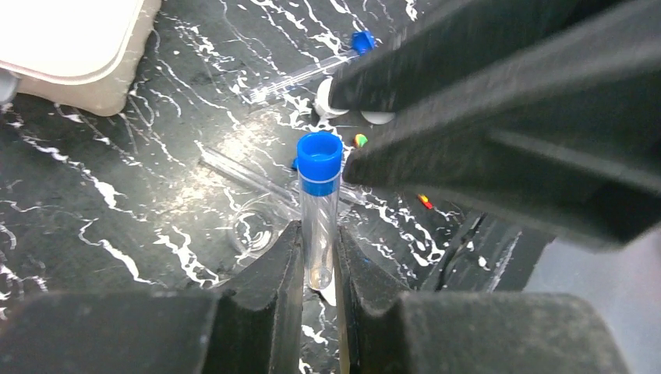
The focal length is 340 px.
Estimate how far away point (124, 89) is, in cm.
31.6
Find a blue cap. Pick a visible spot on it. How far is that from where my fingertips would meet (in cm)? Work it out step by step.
Where the fingertips would meet: at (319, 230), depth ≈ 14.9 cm
Blue cap: at (319, 147), depth ≈ 9.6 cm
Forward = object depth − fingertip depth = 9.6 − 14.9 = -5.3 cm
Right of the fingertips ≈ 0.1 cm
Down from the fingertips ≈ -3.0 cm
Total distance = √(forward² + right² + down²) = √((-5.3)² + 0.1² + (-3.0)²) = 6.1 cm
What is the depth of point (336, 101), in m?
0.111
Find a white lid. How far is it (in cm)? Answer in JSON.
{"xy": [65, 35], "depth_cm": 20.8}
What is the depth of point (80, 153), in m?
0.325
